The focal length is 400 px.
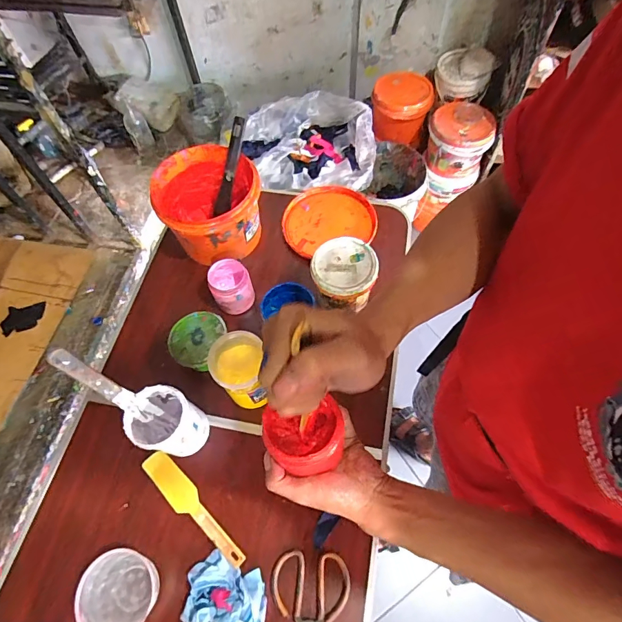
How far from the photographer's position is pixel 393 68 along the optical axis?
156.3 centimetres

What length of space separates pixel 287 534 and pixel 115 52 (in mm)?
2163

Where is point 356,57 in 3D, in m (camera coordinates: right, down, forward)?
(0.179, -1.005, 1.593)

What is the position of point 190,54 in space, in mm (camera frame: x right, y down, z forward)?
(-513, -1096, 1713)

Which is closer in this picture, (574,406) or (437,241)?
(574,406)

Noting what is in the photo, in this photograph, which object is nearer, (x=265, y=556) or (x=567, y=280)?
(x=567, y=280)

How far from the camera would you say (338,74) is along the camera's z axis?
5.478ft

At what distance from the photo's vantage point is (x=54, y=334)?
1.509 metres

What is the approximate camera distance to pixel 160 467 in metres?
0.730

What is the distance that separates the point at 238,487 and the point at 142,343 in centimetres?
42.7

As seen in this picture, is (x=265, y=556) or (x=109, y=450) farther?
(x=109, y=450)

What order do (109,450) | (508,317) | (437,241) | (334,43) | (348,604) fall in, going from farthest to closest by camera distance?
1. (334,43)
2. (109,450)
3. (348,604)
4. (437,241)
5. (508,317)

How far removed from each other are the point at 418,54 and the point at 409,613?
188.5cm

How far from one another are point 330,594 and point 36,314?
146.9 centimetres

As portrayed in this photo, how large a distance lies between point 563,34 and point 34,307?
6.465ft

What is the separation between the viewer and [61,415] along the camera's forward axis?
1.375 metres

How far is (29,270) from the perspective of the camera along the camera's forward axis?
1.628 meters

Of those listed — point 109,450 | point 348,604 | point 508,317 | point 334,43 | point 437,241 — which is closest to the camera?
point 508,317

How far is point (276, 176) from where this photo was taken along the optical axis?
151.0 centimetres

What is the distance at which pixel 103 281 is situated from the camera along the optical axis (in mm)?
1602

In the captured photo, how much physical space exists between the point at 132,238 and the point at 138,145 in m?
0.481

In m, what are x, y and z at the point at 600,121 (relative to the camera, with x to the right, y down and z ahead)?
(0.189, -0.124, 0.263)

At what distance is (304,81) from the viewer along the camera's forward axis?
5.733 feet
